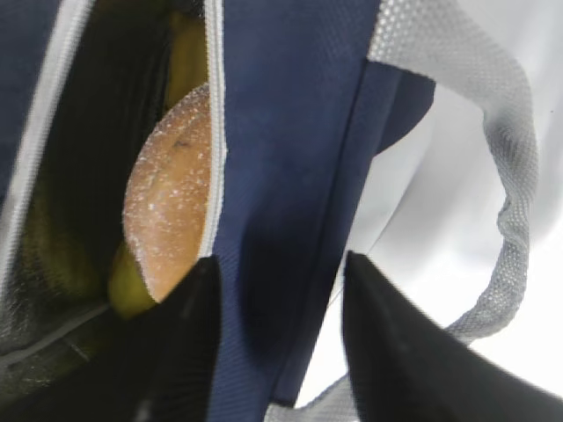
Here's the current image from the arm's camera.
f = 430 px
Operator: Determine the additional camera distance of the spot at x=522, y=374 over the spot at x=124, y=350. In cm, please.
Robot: 15.1 centimetres.
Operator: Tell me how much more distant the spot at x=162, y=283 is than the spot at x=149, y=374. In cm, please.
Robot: 8.8 centimetres.
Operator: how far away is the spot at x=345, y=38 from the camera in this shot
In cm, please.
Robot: 9.1 centimetres.
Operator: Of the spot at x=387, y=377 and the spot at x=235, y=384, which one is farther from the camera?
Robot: The spot at x=235, y=384.
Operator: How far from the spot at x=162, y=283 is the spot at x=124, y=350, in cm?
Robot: 8.2 centimetres.
